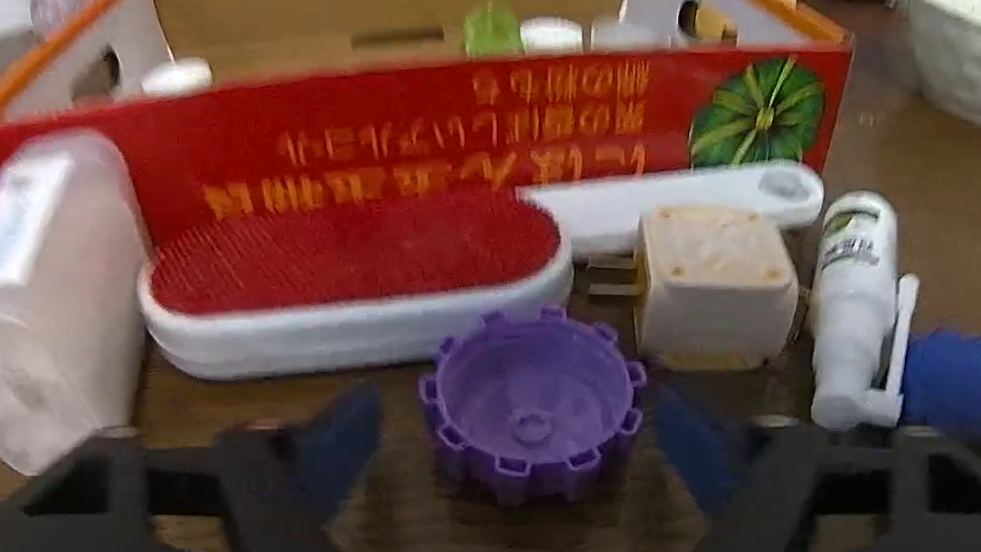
The purple notched lid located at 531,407 is the target; the vertical direction the box located at 350,93 needs to travel in the image is down.
The side of the image the purple notched lid must move toward to reach the box located at 350,93 is the left.
